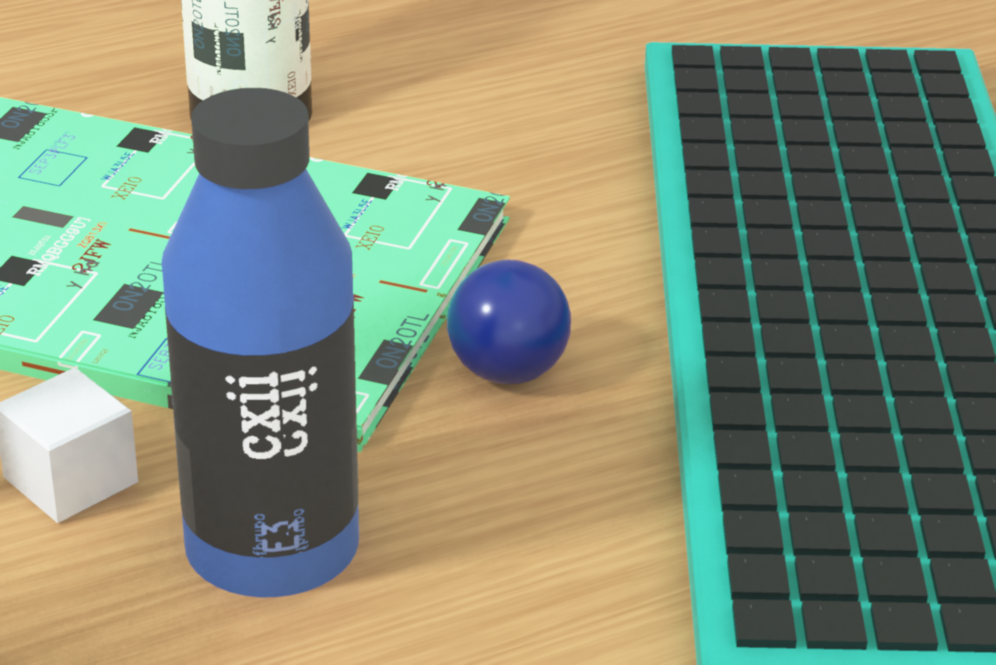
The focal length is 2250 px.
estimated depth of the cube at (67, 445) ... 0.652 meters
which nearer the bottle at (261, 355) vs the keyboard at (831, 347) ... the bottle
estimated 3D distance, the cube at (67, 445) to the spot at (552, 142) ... 0.268 meters
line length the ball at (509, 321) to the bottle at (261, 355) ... 0.127 meters
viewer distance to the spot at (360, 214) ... 0.789 meters
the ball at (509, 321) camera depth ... 0.699 meters
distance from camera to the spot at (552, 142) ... 0.851 meters
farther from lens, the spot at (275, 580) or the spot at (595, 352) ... the spot at (595, 352)
